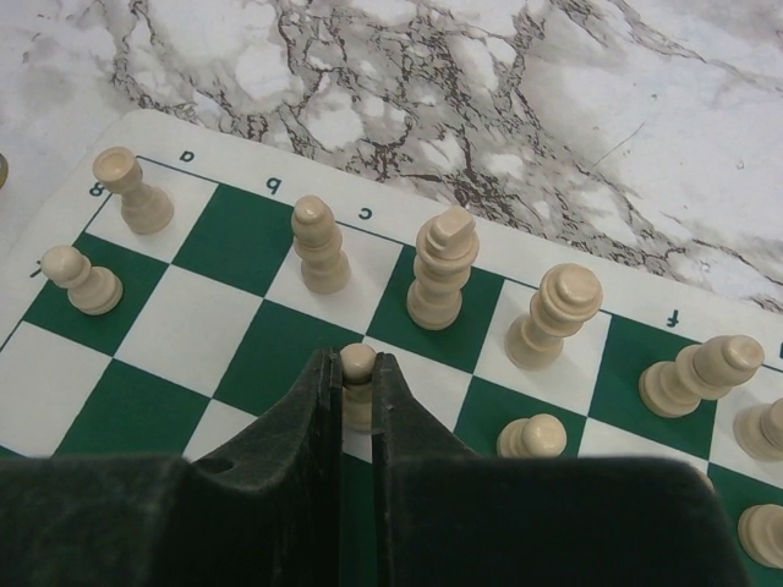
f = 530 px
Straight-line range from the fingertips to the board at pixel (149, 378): 0.07 m.
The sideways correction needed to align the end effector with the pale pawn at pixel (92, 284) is 0.09 m left.
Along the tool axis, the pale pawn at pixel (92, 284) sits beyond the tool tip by 0.03 m.
